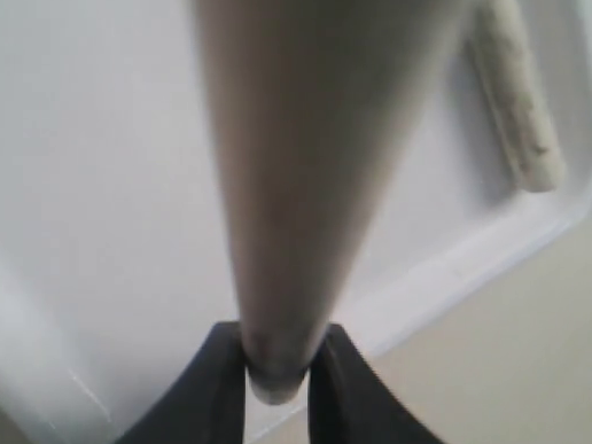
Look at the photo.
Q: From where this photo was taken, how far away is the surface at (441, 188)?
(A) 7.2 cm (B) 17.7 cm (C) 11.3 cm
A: B
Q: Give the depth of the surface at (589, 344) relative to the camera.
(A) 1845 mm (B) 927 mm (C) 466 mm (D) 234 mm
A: D
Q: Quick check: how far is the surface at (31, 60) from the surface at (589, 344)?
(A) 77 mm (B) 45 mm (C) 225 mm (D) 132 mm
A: C
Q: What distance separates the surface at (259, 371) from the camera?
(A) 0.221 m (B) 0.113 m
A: B
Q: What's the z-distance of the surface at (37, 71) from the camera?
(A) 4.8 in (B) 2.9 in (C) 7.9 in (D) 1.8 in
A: A
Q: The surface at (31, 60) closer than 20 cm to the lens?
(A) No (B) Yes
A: B
